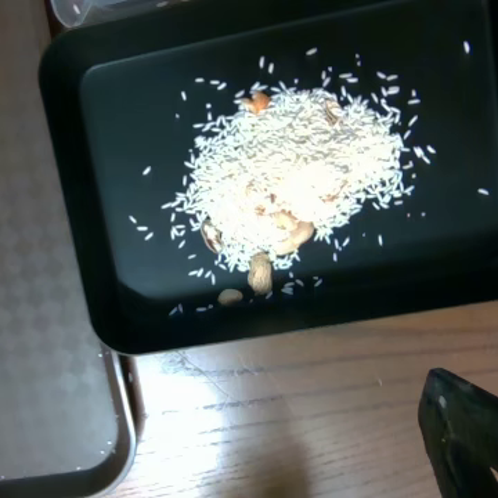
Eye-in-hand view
measured fingertip distance to the black tray seen at [487, 249] (mm) = 262
